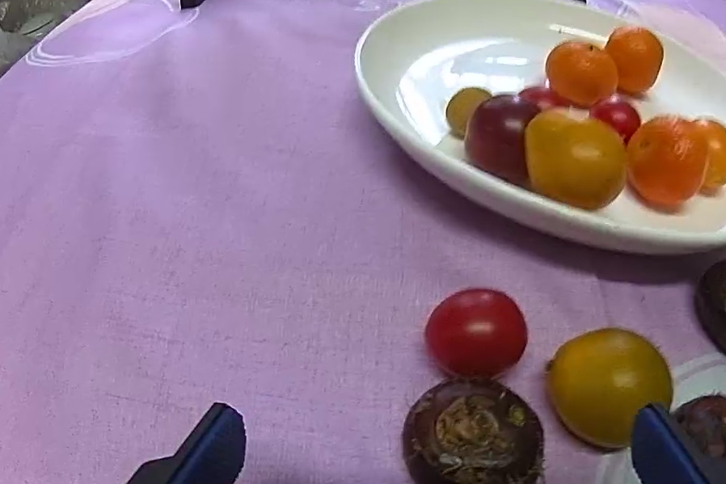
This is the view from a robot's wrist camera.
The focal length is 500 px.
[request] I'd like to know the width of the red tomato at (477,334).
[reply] 33mm.
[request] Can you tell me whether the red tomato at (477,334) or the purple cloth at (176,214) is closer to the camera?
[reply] The red tomato.
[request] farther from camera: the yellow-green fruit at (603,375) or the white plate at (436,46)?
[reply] The white plate.
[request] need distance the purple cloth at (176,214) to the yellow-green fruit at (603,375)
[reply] 182mm.
